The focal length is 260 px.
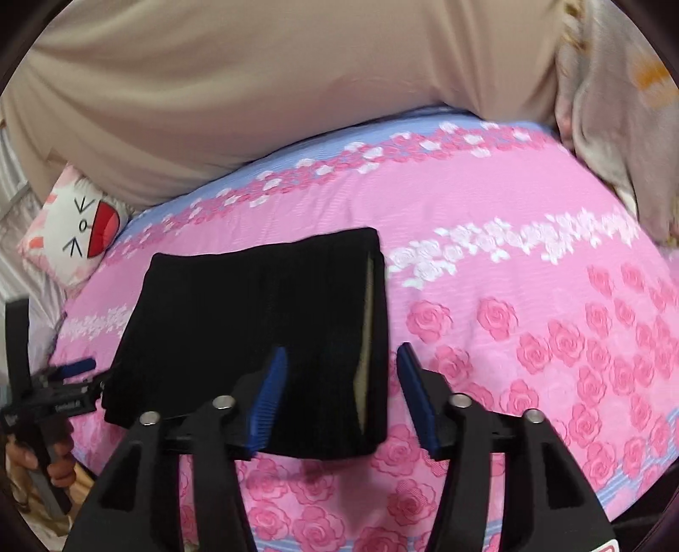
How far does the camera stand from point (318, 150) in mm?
480

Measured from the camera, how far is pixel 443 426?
6.7cm

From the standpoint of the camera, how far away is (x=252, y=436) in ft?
0.211

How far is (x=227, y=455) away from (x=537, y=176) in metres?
0.432

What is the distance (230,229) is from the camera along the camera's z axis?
38.4 centimetres

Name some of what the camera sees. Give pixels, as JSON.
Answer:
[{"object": "pants", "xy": [254, 306]}]

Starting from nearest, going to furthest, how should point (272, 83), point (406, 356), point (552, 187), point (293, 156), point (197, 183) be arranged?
1. point (406, 356)
2. point (552, 187)
3. point (272, 83)
4. point (293, 156)
5. point (197, 183)

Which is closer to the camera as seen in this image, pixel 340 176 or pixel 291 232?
pixel 291 232

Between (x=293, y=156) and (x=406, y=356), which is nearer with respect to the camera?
(x=406, y=356)

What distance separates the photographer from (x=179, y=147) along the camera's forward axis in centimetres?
45.0

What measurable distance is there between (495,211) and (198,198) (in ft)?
1.993

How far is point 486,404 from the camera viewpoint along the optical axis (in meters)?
0.141

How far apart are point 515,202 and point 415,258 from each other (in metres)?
0.157

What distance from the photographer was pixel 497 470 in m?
0.109

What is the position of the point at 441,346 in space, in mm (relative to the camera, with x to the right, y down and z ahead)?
(74, 45, 179)

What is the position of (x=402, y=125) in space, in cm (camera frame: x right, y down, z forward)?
(12.5, -32.2, 45.2)

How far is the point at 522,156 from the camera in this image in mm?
313

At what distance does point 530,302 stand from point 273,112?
0.490 meters
